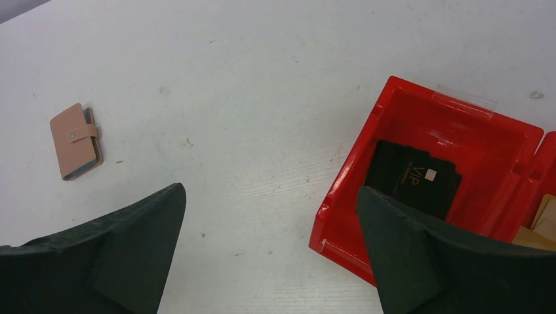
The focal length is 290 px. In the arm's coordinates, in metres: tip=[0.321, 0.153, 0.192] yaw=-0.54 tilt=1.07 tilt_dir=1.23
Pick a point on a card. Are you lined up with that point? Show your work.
Card: pixel (416, 178)
Where the gripper would land, going straight down: (326, 198)
Offset right in the picture ≈ 0.095 m
Offset up in the picture ≈ 0.019 m
Picture right, in the arm's axes = (cos(yaw), sin(yaw)) = (cos(-0.54), sin(-0.54)) = (0.858, -0.514)
Picture up, in the arm's axes = (-sin(yaw), cos(yaw)) = (0.514, 0.858)
Move = offset right · picture right + offset up · picture up = 0.095 · (0.858, -0.514) + 0.019 · (0.514, 0.858) = (0.091, -0.033) m
New position = tip + move = (0.321, 0.153) + (0.091, -0.033) = (0.412, 0.120) m
Length of the move = √(0.091² + (-0.033)²) = 0.097 m
Lined up (within 0.02 m)? 0.097 ≥ 0.02, so no
